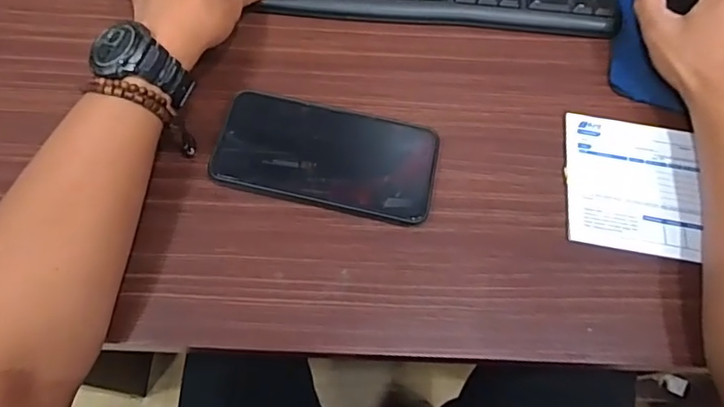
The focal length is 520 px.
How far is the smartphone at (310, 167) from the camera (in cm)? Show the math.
Edges: (220, 134), (433, 180)
True size parallel to the image plane ≈ 16.5 cm
Size in the image = sqrt((433 - 220)^2 + (180 - 134)^2) = 218 px
Distance from the camera = focal length * true size / size in the image = 520 * 16.5 / 218 = 39.4 cm
